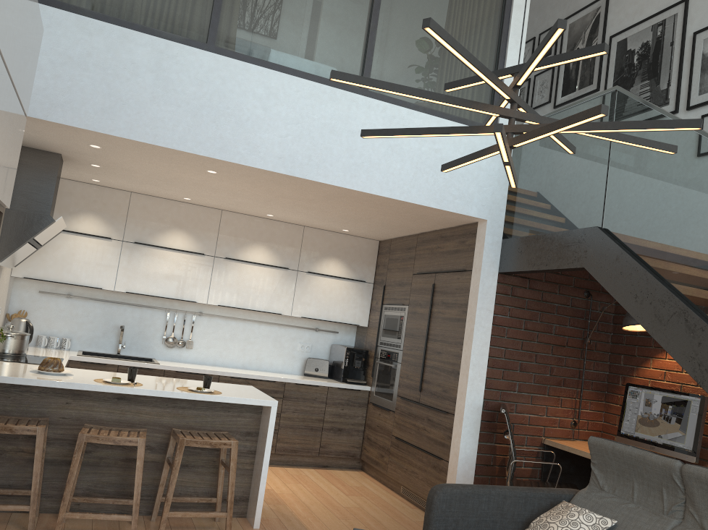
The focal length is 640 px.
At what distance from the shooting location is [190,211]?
6254mm

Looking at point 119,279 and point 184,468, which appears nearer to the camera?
point 184,468

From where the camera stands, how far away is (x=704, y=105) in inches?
196

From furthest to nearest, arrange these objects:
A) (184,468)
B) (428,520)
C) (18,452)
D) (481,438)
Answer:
1. (481,438)
2. (184,468)
3. (18,452)
4. (428,520)

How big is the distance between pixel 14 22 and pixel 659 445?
4644mm

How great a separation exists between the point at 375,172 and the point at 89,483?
285 centimetres

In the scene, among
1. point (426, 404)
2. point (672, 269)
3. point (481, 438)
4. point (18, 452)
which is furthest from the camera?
point (426, 404)

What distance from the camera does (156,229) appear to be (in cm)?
613

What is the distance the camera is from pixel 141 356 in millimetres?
6330

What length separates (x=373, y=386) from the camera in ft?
21.4

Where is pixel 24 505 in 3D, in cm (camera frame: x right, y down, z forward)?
(-188, 137, 366)

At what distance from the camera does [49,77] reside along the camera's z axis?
393 cm

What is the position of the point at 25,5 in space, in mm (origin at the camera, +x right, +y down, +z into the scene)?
(-1134, -897, 2230)

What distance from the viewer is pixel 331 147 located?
15.1 ft

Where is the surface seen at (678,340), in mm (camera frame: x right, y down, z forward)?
(1727, 404, 3401)

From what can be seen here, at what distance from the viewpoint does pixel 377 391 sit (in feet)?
25.1

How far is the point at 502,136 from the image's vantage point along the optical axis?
1.79 metres

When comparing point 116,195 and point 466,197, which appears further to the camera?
point 116,195

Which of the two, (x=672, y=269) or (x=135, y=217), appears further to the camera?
(x=135, y=217)

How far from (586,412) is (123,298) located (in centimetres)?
440

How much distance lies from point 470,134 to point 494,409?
3.35 metres

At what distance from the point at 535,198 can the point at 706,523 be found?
2564mm

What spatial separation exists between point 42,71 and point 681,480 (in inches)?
166
